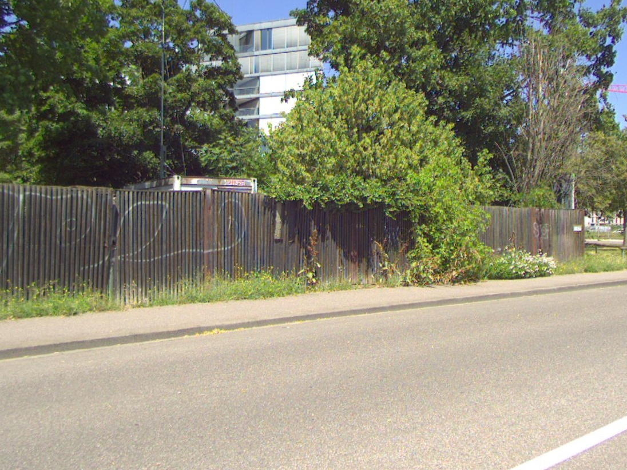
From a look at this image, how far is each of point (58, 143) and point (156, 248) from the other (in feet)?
73.9

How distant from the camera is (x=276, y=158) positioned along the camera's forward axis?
20.2 m

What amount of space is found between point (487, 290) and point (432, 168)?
249 inches

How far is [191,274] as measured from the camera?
1072cm

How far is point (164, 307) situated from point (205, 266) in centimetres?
181

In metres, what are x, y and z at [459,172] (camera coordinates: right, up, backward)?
(4.47, 1.86, -17.63)

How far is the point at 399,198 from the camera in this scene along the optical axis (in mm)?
14179

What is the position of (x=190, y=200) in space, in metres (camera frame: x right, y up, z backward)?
(-2.38, 0.64, -10.67)

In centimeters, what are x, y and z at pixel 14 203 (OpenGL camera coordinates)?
(-477, 47, -867)

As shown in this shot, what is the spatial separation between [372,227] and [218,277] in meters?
4.65

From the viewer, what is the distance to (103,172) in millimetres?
29986

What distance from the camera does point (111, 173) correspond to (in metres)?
30.4

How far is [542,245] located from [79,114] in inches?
817

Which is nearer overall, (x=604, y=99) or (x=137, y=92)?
(x=604, y=99)

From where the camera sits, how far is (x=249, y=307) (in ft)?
31.2

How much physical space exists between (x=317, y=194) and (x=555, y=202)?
11307 mm

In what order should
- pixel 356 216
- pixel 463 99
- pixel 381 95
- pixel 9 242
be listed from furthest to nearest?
1. pixel 463 99
2. pixel 381 95
3. pixel 356 216
4. pixel 9 242

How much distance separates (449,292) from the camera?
39.2 ft

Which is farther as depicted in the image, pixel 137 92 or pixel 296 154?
pixel 137 92

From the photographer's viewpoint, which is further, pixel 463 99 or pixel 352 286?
pixel 463 99

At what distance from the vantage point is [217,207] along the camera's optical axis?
11.1m

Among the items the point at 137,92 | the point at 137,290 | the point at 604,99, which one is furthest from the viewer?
the point at 137,92

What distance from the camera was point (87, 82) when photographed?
26.6 m
